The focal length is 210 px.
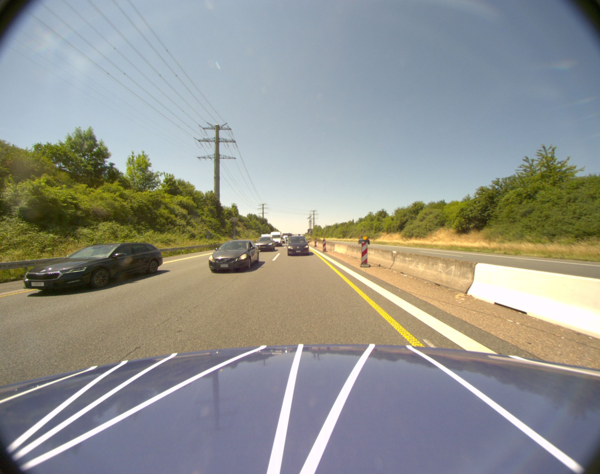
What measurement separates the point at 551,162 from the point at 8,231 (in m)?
50.0

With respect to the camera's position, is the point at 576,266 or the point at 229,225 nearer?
the point at 576,266

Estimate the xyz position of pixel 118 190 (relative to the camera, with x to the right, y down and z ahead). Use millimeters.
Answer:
(-20930, -5643, 24187)

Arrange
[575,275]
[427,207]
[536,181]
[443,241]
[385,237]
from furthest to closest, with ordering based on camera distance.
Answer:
[385,237] → [427,207] → [443,241] → [536,181] → [575,275]

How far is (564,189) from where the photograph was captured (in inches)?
893

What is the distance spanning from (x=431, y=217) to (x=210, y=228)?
44.0 metres

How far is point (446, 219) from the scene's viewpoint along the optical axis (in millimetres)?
39970

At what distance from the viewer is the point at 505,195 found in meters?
29.1

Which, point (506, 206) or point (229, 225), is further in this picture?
point (229, 225)

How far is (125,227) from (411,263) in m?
25.5

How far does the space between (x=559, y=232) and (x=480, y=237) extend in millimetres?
9417

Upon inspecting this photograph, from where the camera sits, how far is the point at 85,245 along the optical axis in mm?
15198

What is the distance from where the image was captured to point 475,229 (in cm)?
3227

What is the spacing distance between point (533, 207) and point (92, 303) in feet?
123

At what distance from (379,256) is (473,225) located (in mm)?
31273

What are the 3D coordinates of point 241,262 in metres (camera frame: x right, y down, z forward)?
(-2.69, 1.04, 9.53)

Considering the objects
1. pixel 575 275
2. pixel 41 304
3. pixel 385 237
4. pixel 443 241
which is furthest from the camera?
pixel 385 237

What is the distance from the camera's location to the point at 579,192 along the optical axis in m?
20.6

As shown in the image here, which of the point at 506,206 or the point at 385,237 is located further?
the point at 385,237

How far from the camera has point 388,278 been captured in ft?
26.3

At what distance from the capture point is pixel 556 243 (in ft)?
63.7

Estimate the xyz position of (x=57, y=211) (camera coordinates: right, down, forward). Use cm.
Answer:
(-1762, -202, 1525)

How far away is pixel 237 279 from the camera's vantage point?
844 centimetres
